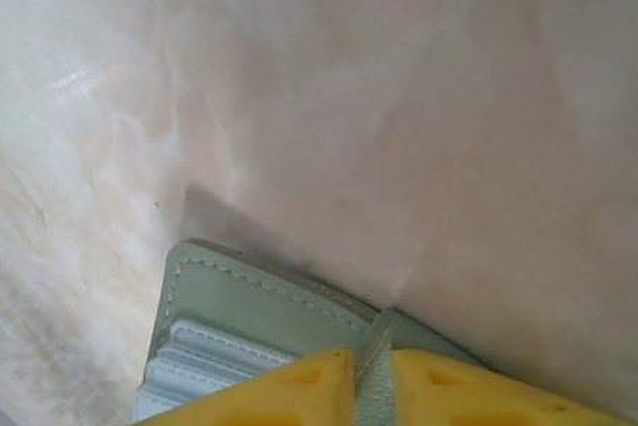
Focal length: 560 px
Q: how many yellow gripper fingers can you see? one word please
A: two
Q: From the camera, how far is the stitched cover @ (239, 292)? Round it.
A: 10 centimetres
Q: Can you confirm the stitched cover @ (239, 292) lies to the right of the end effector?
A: No
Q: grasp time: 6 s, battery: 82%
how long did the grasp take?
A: the grasp took 6 seconds.
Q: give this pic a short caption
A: gripper reaching for a green wallet
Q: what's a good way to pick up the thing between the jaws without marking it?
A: grip it gently
